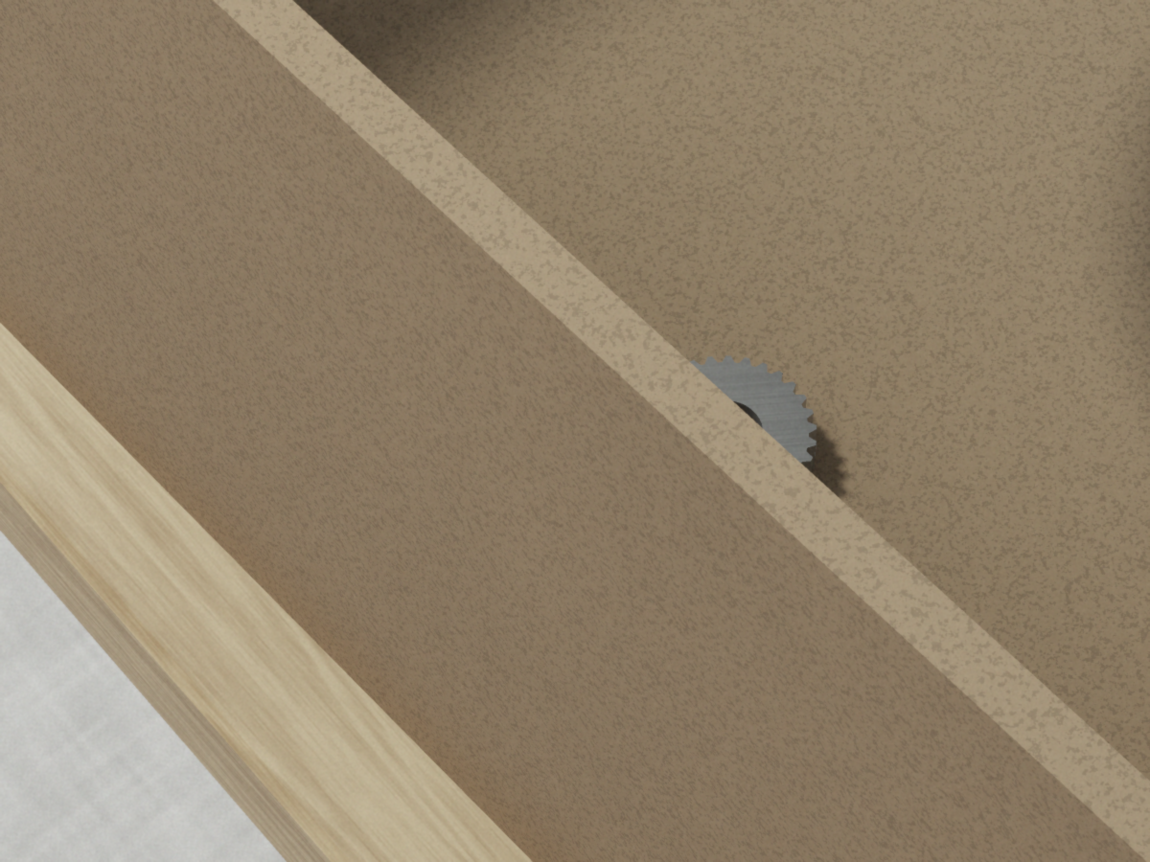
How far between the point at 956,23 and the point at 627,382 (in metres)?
0.255

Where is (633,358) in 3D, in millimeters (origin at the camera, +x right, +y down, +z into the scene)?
(7, -9, 454)

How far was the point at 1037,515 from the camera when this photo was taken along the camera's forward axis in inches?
25.01

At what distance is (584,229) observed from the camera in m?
0.667

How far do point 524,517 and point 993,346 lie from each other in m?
0.165

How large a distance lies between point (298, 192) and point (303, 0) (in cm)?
19.9

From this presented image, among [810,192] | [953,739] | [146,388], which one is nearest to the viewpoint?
[953,739]

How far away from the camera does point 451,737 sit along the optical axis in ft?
1.967

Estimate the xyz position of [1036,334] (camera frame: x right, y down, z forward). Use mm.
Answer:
(80, -17, 654)

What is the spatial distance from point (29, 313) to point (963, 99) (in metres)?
0.171

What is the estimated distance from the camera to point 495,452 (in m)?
0.503

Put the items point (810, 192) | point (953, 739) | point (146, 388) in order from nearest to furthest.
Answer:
1. point (953, 739)
2. point (146, 388)
3. point (810, 192)

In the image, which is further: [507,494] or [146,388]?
[146,388]

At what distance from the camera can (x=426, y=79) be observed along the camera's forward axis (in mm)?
685

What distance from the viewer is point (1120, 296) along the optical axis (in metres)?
0.658

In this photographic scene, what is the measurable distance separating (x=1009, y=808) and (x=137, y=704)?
38.32 inches

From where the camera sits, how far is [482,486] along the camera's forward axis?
516 millimetres

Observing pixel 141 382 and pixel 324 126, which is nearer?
pixel 324 126

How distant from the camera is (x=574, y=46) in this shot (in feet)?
2.258

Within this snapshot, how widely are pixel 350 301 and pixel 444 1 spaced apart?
19.2cm

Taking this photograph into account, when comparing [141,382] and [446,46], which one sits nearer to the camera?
[141,382]

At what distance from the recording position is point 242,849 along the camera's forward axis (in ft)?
4.453

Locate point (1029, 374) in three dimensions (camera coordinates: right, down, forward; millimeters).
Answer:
(78, -10, 650)
